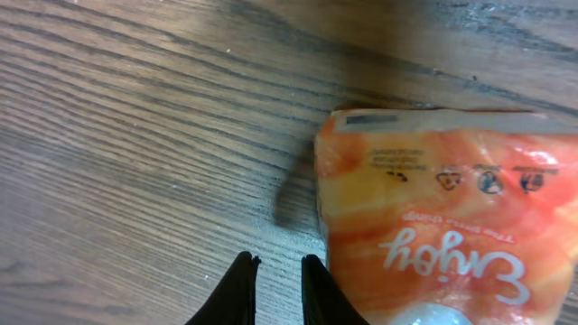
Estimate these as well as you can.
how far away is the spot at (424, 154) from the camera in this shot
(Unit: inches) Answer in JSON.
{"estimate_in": 2.5}
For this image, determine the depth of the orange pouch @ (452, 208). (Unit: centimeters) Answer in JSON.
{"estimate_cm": 6.3}
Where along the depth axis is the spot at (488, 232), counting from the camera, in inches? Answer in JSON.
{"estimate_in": 2.4}
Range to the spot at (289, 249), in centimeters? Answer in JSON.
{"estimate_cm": 11.1}
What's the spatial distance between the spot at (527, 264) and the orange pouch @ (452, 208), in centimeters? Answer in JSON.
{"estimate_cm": 1.9}
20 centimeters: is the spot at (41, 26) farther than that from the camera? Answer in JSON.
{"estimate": false}
